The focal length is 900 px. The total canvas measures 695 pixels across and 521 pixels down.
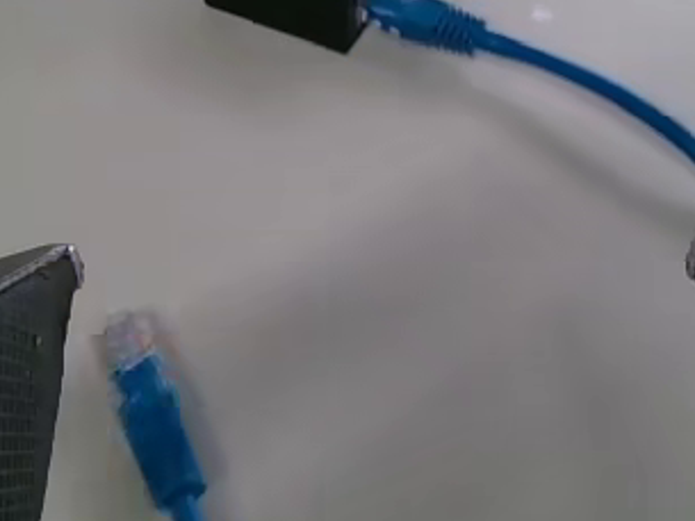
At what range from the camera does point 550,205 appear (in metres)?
0.192

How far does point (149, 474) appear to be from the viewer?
159 mm

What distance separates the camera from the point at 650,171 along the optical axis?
19.7 cm

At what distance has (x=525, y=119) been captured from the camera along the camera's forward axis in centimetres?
20.7

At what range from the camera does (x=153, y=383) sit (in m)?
0.168

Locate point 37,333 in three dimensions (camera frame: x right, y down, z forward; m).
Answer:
(-0.031, 0.007, 0.088)

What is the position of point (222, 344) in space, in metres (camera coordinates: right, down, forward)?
(-0.025, 0.016, 0.177)

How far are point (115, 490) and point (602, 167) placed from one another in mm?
121

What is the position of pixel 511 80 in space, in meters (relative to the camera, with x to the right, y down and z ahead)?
(0.039, -0.043, 0.215)

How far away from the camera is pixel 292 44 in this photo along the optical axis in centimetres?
22.5

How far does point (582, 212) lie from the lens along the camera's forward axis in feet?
0.626

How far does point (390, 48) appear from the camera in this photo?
223 mm

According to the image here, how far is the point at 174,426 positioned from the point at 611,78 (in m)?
0.129

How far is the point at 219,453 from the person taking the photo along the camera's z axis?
0.165m
